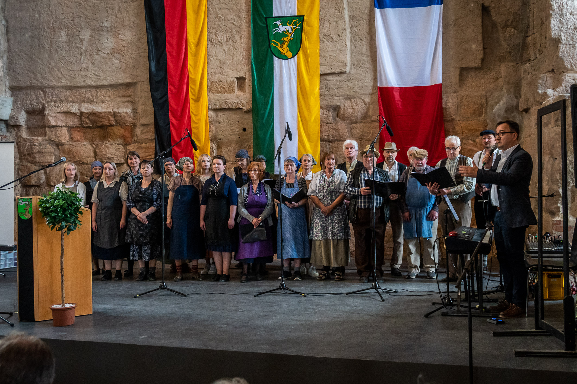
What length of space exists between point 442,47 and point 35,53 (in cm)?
692

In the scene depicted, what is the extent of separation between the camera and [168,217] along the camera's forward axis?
5.85 m

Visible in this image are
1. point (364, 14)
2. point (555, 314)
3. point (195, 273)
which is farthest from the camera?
point (364, 14)

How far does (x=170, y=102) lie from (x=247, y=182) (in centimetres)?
246

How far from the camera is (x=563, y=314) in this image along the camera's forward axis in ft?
12.2

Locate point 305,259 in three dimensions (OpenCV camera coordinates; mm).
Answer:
(203, 817, 5750)

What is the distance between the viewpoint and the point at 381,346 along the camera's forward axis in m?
2.93

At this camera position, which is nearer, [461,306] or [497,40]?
[461,306]

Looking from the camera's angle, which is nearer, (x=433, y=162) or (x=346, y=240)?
(x=346, y=240)

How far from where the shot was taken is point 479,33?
686cm

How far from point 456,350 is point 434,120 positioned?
469 centimetres

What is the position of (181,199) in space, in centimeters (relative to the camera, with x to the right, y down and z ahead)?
(-132, 10, 580)

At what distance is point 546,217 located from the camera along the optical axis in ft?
18.5

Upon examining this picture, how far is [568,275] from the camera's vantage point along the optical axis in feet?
9.13

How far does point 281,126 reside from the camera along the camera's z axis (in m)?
7.34

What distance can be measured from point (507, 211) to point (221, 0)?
5.98 meters

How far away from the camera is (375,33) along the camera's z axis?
731 cm

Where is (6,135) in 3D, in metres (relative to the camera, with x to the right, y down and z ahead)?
(-5.01, -1.00, 8.38)

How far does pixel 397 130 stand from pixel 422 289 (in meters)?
2.93

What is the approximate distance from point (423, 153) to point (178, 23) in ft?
15.2

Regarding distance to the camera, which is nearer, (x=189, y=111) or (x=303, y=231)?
(x=303, y=231)

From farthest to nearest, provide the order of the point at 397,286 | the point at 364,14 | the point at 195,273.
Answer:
1. the point at 364,14
2. the point at 195,273
3. the point at 397,286

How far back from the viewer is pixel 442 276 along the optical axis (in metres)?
5.62
